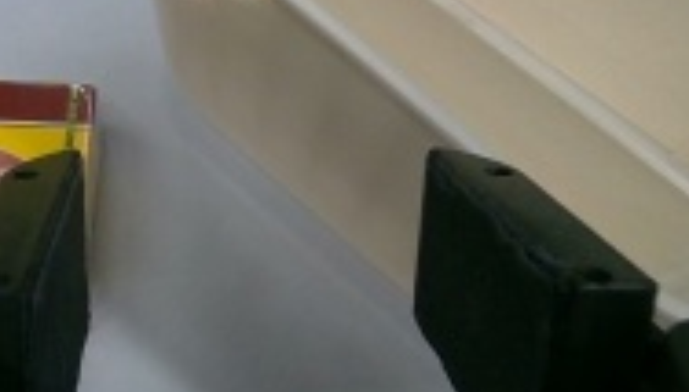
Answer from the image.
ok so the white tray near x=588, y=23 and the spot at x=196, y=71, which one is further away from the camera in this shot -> the white tray near x=588, y=23
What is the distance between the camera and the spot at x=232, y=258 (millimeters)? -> 207 mm or so.
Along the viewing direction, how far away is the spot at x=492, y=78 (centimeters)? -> I'd say 17.8 cm.
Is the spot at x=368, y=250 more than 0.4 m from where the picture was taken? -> No.
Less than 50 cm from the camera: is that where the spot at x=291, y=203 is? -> Yes.
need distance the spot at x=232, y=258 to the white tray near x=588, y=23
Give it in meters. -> I get 0.111 m.
